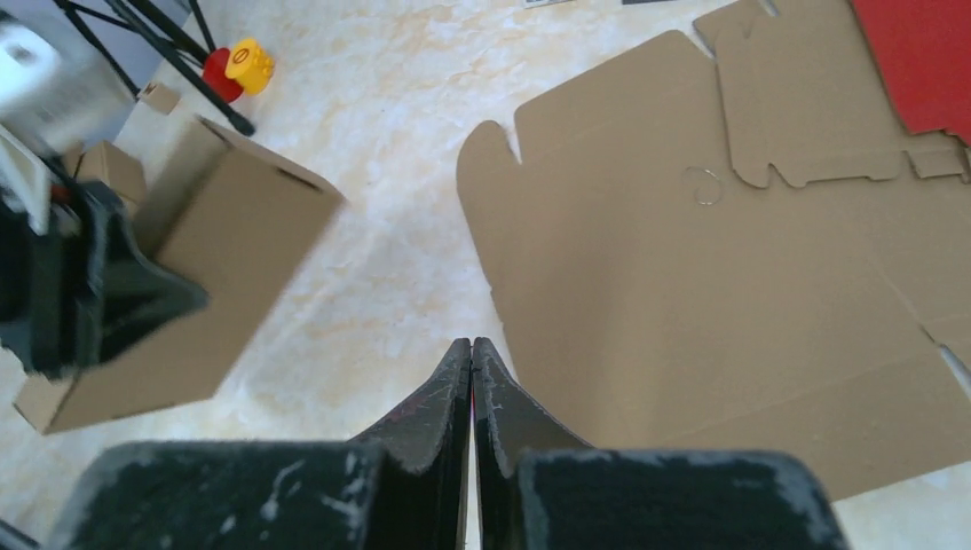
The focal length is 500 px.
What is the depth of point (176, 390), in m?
0.34
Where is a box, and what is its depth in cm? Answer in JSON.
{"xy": [234, 217], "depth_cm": 29.2}
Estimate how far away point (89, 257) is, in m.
0.22
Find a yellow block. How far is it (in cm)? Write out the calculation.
Pixel: (251, 63)
Opposite edges: (232, 51), (267, 81)
Size in the image = √((267 - 232)² + (81 - 51)²) = 46 px
True size ≈ 5.5 cm
Depth = focal length × true size / size in the image = 500 × 5.5 / 46 = 59.8 cm
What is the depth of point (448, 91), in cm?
50.1
